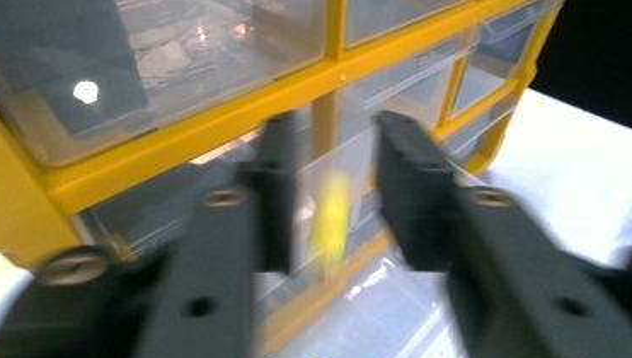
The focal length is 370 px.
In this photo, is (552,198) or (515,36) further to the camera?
(552,198)

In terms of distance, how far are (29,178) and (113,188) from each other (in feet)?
0.074

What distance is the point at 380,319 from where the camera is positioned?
29.8 cm

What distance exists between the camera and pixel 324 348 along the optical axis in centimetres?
28.1

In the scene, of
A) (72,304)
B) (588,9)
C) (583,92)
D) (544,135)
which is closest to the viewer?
(72,304)

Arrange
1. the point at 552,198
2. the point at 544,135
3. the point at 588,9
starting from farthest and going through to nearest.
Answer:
the point at 588,9 > the point at 544,135 > the point at 552,198

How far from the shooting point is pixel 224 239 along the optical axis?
0.066 meters

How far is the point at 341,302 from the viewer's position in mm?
307

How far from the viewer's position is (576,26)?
746mm

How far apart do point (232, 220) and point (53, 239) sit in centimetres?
6.0

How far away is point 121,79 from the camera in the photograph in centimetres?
11.0

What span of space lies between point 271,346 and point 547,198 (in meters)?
0.329

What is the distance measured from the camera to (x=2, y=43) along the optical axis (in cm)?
8.7

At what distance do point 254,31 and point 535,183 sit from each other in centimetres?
39.9

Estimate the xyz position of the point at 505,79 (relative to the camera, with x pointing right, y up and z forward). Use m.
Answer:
(0.172, 0.091, 0.336)

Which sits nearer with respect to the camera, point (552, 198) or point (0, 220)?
point (0, 220)

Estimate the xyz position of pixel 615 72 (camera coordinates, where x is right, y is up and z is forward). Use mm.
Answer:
(580, 206, 715)

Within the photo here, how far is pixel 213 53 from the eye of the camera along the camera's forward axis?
0.412 ft

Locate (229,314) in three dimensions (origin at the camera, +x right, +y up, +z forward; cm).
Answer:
(-1.2, -1.9, 5.2)

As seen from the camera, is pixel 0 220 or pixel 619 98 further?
pixel 619 98

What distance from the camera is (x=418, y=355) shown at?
0.279 m

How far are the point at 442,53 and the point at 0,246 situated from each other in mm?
220

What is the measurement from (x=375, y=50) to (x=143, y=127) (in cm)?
11.0
